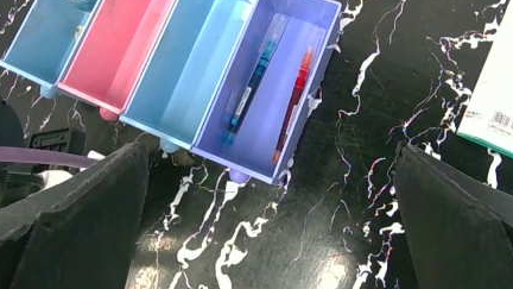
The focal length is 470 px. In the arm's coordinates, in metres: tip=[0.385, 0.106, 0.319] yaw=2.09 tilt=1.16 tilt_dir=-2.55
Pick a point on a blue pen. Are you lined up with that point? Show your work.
Blue pen: pixel (277, 26)
Spot straight below the gripper: (329, 205)
Gap right in the picture ≈ -0.045 m
Gap up in the picture ≈ 0.179 m
Picture right, in the arm's axes = (cos(yaw), sin(yaw)) = (cos(2.09), sin(2.09)) = (-0.496, 0.868)
Picture up, in the arm's axes = (-sin(yaw), cos(yaw)) = (-0.868, -0.496)
Move = gap right · picture right + gap up · picture up = -0.045 · (-0.496, 0.868) + 0.179 · (-0.868, -0.496) = (-0.133, -0.128) m
Goal = tip + move = (0.385, 0.106) + (-0.133, -0.128) = (0.252, -0.022) m
Distance to move = √((-0.133)² + (-0.128)²) = 0.185 m
Lined up (within 0.02 m)? 0.185 ≥ 0.02, so no
